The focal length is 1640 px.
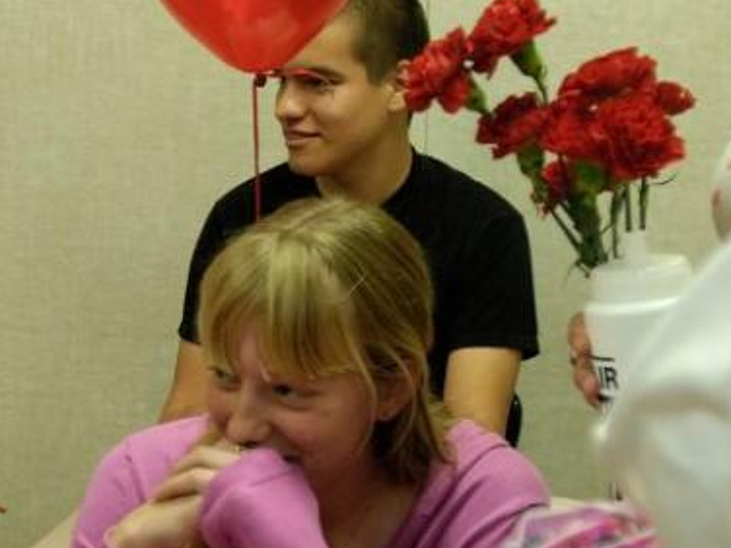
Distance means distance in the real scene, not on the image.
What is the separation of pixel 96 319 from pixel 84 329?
3cm

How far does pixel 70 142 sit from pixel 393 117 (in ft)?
2.54

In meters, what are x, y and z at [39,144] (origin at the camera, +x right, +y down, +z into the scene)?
(-0.63, -0.25, 3.15)

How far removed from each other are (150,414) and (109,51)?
0.71 meters

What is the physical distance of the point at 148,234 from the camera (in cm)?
313

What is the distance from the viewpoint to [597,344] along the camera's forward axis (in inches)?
56.9

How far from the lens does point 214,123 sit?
3.07 metres

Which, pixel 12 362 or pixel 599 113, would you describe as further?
pixel 12 362

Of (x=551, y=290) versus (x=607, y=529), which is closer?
(x=607, y=529)

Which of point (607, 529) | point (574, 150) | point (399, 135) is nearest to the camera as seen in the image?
point (607, 529)

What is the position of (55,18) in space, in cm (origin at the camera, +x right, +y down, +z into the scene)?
(-59, -49, 310)

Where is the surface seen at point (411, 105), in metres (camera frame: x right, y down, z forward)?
(0.05, -0.17, 1.72)

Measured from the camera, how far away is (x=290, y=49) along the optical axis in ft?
7.40

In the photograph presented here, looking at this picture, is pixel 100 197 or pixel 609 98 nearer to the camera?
pixel 609 98

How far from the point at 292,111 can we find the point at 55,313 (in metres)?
0.84

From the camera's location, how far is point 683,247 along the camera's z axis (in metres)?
2.97

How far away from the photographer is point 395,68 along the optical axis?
8.66ft

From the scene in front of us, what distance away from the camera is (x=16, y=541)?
10.8 ft

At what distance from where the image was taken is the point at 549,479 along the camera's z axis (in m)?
3.06

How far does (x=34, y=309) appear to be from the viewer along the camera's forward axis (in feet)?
10.5

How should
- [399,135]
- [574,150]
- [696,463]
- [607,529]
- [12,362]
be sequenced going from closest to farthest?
[696,463] < [607,529] < [574,150] < [399,135] < [12,362]

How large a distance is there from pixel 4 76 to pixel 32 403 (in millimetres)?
651

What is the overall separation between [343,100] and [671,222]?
27.6 inches
